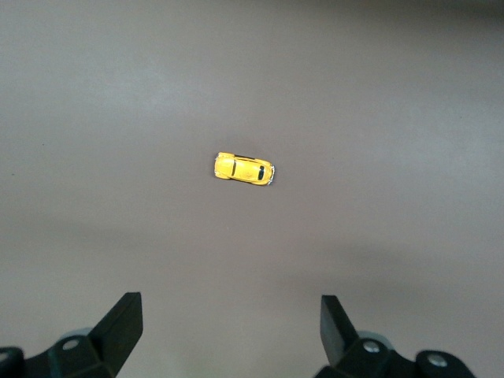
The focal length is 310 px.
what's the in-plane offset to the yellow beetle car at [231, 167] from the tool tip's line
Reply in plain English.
Needs 1.0 inches to the left and 2.2 inches up to point at the yellow beetle car at [231, 167].
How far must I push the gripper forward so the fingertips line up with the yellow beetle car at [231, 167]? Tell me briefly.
About 15.3 inches, forward only.
